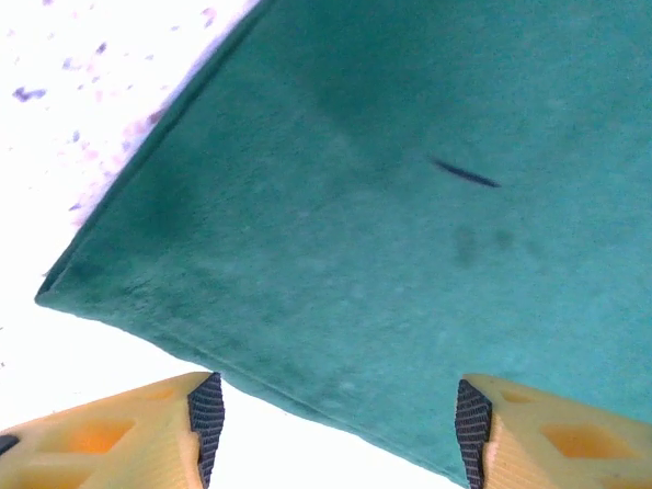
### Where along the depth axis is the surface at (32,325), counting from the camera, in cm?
11.4 centimetres

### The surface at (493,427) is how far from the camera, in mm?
73 millimetres

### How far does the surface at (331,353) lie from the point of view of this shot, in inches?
6.0 inches

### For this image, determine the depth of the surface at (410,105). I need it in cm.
12.4 centimetres

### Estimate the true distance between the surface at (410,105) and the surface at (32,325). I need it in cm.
12.1 centimetres

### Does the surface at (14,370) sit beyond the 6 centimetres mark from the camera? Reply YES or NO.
YES

